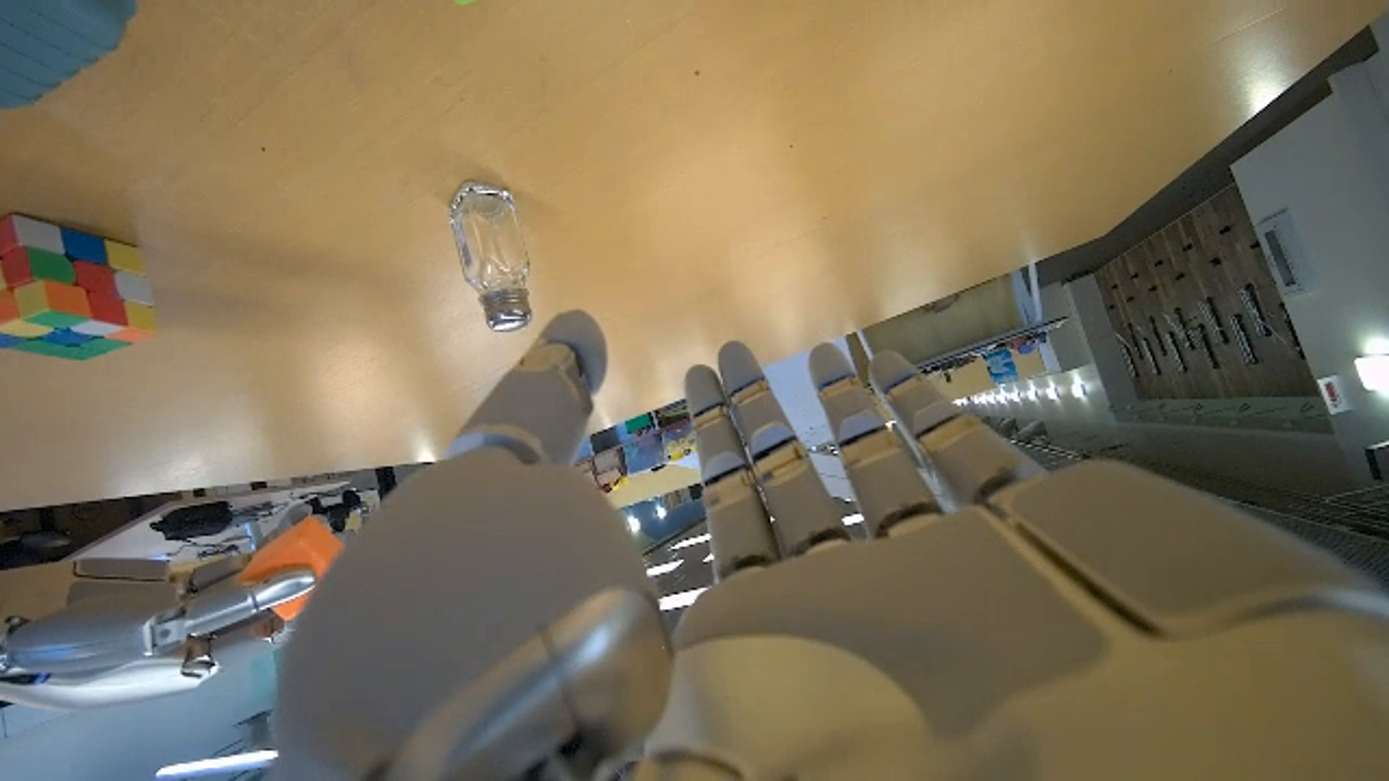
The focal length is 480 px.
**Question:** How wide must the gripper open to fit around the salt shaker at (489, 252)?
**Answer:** 4.8 cm

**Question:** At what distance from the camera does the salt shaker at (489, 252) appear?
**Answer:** 35.6 cm

